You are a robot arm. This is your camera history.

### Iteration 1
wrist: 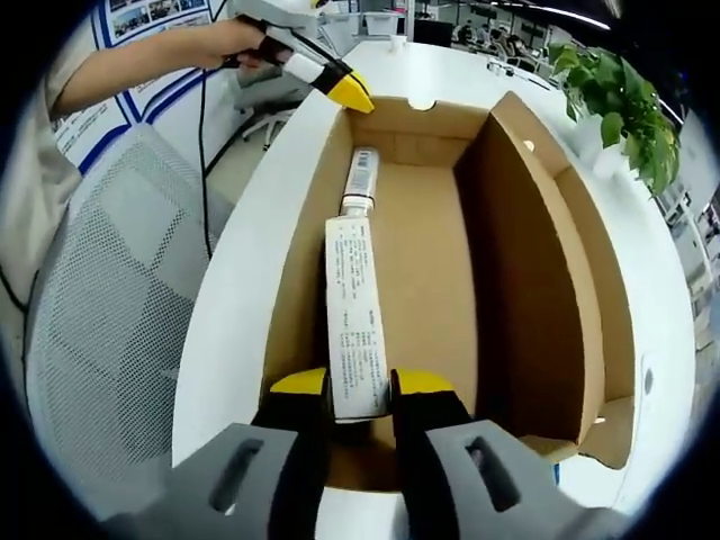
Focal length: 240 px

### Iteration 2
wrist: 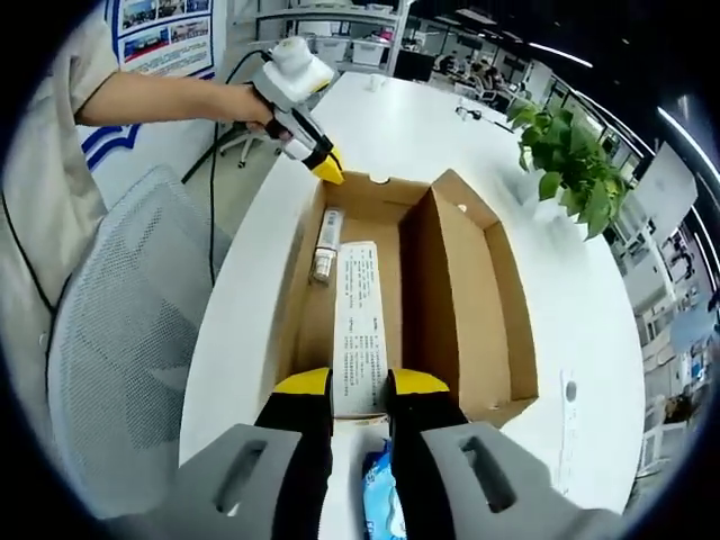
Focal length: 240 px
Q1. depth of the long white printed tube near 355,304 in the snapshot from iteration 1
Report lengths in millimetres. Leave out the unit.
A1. 122

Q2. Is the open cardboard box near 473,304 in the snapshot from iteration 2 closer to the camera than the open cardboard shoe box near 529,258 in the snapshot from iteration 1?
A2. no

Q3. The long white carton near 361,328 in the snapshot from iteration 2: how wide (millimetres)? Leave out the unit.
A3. 26

